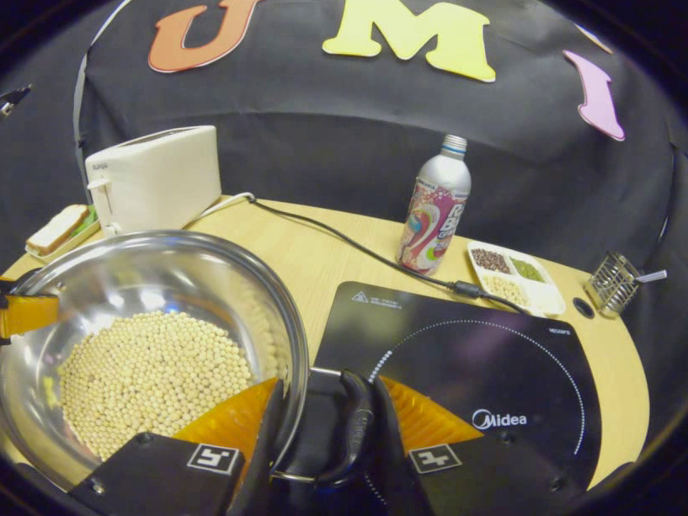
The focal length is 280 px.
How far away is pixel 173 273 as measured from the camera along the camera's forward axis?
218 millimetres

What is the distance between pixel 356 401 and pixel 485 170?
580 mm

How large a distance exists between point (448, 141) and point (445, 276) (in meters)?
0.204

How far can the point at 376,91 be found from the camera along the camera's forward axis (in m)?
0.452

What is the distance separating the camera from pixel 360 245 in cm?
39.1

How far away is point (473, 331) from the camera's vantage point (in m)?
0.211

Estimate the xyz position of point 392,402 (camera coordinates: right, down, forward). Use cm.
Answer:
(2.4, 7.7, 10.9)

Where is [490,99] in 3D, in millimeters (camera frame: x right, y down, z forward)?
(320, -389, 412)

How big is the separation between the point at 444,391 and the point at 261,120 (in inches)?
24.32

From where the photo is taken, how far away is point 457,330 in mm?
211

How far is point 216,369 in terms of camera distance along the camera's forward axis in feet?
0.581

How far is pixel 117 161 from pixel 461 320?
42.1 centimetres

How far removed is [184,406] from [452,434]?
0.177m

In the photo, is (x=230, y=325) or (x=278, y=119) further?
(x=278, y=119)

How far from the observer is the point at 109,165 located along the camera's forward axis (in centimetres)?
21.1

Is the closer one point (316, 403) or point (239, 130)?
point (316, 403)

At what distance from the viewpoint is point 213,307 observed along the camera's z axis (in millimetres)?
216

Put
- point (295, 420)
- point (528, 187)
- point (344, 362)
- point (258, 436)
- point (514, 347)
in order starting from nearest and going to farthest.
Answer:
point (258, 436) < point (295, 420) < point (344, 362) < point (514, 347) < point (528, 187)

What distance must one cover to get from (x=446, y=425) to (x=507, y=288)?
1.042 feet

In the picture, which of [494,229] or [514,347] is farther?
[494,229]

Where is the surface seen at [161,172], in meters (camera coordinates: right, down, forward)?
(-0.237, -0.134, 0.280)

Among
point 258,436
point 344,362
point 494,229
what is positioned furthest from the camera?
point 494,229

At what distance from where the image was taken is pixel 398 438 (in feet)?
0.257
